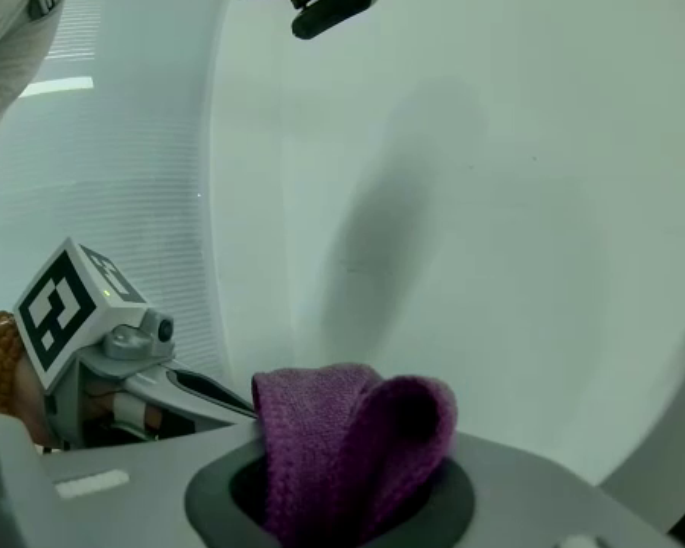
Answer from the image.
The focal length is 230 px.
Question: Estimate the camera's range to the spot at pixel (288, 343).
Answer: 83.0 cm.

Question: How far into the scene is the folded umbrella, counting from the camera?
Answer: I don't see the folded umbrella anywhere in the frame.

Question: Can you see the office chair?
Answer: No.

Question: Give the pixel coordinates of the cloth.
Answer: (352, 440)

